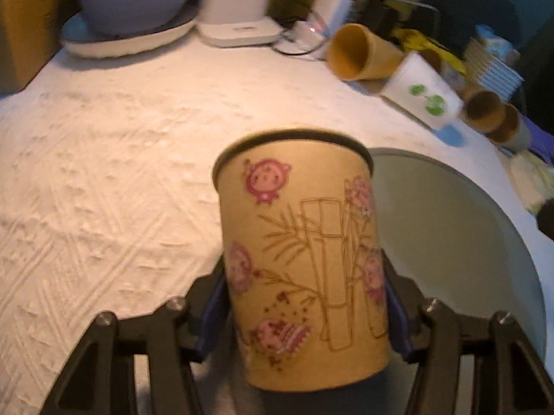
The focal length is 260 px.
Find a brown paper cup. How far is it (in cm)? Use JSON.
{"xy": [302, 260], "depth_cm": 7.2}
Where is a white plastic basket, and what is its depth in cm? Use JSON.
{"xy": [487, 69], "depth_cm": 33.5}
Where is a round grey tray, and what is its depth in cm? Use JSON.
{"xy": [444, 235], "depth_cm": 18.4}
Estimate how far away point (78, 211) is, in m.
0.11
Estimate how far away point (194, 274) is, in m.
0.12
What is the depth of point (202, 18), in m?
0.25
